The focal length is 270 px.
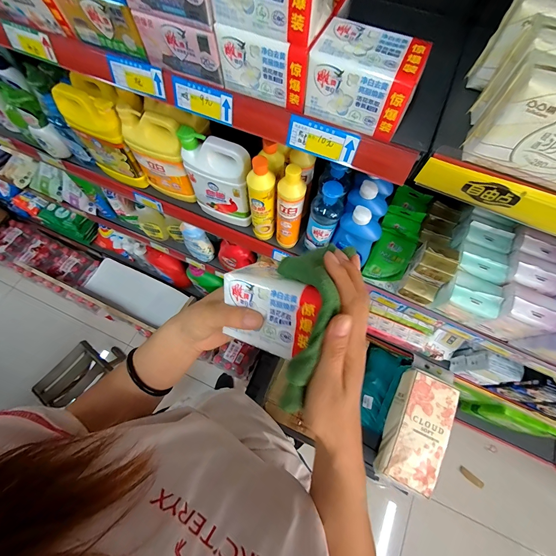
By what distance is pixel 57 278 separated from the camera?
1.320 meters

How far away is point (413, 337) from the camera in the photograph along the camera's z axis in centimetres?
88.4

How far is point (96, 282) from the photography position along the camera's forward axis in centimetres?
134.3

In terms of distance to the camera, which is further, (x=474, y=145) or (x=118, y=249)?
(x=118, y=249)

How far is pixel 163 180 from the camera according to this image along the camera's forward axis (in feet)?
2.098

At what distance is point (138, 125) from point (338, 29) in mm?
436

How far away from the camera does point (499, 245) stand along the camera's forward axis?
1.876ft

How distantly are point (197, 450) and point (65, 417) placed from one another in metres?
0.132

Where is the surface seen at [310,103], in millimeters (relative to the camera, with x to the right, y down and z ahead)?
(37, -199, 313)

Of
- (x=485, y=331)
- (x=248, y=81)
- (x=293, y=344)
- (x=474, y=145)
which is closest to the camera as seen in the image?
(x=293, y=344)

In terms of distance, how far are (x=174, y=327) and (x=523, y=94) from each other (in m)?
0.398

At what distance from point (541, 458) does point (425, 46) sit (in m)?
1.747

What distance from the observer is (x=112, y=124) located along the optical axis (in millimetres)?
565

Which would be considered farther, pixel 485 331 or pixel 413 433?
pixel 413 433

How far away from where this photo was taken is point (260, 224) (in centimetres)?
61.5

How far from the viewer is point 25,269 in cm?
128.2

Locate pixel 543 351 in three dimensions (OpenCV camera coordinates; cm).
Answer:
(51.2, 14.3, 52.9)

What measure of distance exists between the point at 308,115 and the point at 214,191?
32.2cm

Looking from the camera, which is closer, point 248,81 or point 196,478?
point 196,478

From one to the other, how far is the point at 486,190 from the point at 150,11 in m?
0.414

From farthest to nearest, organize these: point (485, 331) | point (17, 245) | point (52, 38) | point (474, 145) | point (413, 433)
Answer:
point (17, 245)
point (413, 433)
point (485, 331)
point (52, 38)
point (474, 145)

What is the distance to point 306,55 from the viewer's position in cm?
27.4

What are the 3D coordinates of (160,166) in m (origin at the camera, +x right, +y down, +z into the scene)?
(-0.258, -0.245, 0.604)
